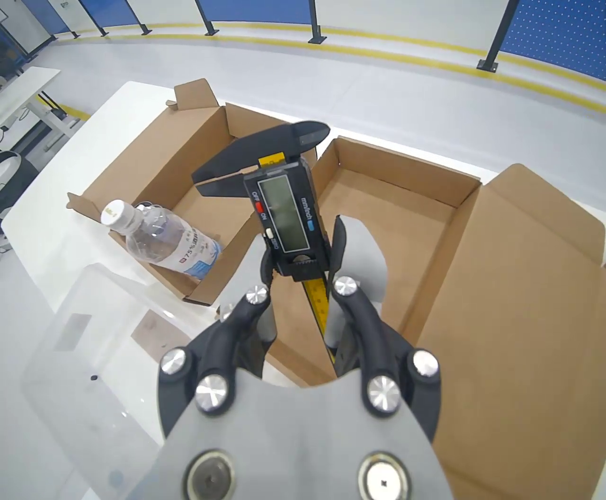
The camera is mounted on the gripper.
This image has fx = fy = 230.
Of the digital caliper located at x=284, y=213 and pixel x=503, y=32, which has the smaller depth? the digital caliper located at x=284, y=213
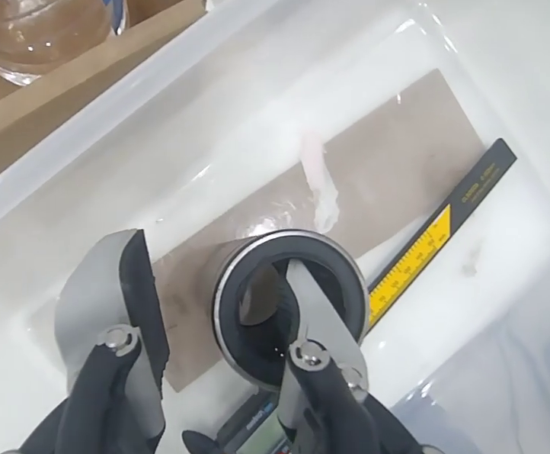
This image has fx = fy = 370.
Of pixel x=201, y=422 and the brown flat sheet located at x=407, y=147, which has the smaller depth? pixel x=201, y=422
